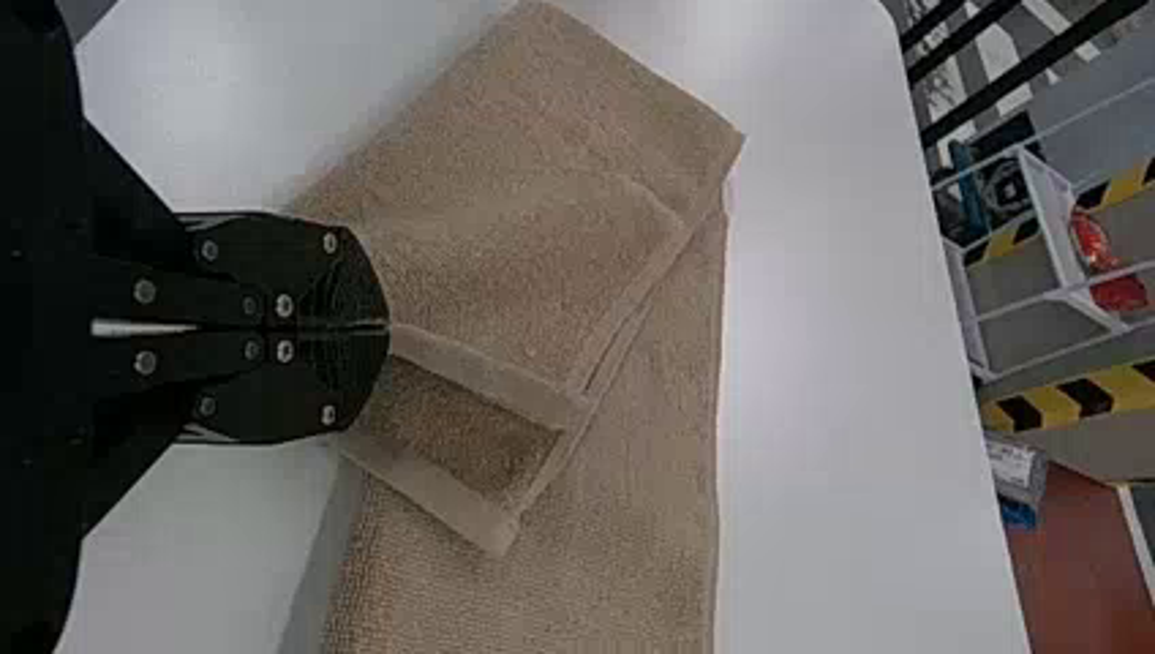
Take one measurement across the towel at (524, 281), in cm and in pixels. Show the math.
Physical span ≈ 16.0 cm
Edges: (347, 163), (628, 351)
Apparent span = √((628 - 347)² + (351 - 163)²) = 338 px
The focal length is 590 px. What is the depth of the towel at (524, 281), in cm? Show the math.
Depth = focal length · physical span / apparent span = 590 · 16.0 / 338 = 27.9 cm
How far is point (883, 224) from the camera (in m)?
0.511
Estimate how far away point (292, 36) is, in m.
0.292
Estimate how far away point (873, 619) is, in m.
0.329
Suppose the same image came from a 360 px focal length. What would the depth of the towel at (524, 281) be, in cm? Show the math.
Depth = focal length · physical span / apparent span = 360 · 16.0 / 338 = 17.0 cm
